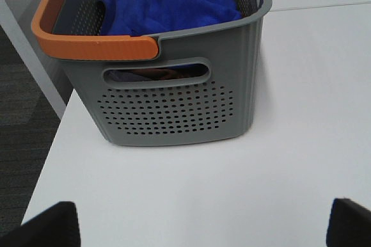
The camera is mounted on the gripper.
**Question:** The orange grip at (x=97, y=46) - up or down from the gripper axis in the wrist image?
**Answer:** up

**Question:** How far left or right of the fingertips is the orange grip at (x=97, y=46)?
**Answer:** 10.3 cm left

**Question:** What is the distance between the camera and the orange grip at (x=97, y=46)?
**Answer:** 31.8 cm

